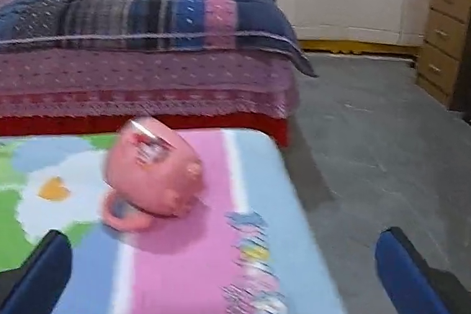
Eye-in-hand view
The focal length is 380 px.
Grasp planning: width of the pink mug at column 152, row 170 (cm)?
about 8.8 centimeters
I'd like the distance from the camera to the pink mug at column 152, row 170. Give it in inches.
about 12.3 inches
